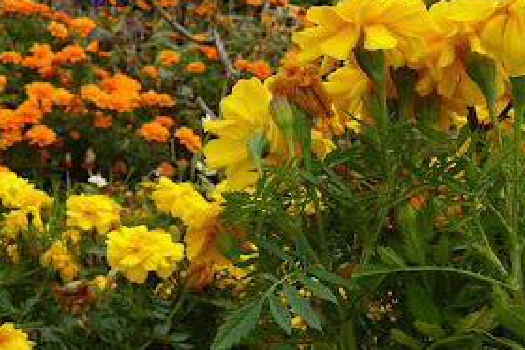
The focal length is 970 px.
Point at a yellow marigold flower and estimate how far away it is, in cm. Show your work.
Location: (366, 29)
Endpoints: (295, 40), (428, 19)
Size in the image = √((428 - 295)² + (40 - 19)²) = 135 px
Real size ≈ 6.8 cm
Distance from the camera = focal length × real size / size in the image = 970 × 6.8 / 135 = 48.9 cm
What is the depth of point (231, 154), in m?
0.539
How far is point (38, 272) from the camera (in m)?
0.856
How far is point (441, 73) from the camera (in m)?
0.500
